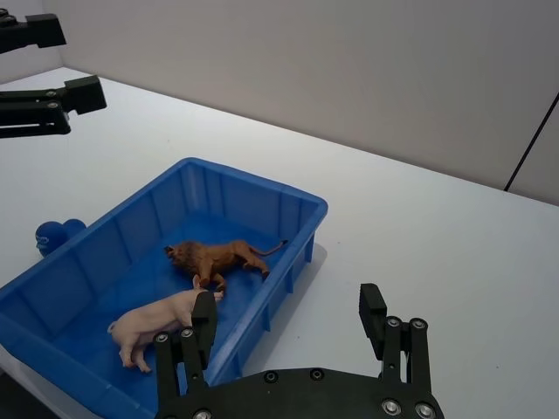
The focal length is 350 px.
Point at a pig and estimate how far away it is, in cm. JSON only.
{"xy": [133, 332], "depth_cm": 27.3}
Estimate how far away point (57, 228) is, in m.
0.35
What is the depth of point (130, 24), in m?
0.66
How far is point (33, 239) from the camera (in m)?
0.39
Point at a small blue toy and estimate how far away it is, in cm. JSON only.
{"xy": [51, 235], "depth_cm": 34.1}
